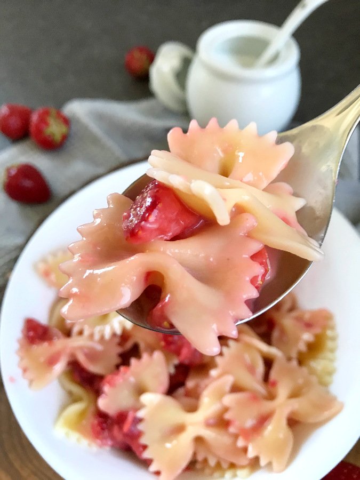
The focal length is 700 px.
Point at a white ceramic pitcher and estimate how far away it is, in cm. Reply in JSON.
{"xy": [230, 77], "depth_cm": 41.6}
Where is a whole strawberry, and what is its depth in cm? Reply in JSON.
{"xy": [25, 184], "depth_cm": 44.7}
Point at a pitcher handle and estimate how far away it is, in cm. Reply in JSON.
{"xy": [170, 74], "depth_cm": 47.9}
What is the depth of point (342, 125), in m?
0.34
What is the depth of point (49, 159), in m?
0.48
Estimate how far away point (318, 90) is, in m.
0.52
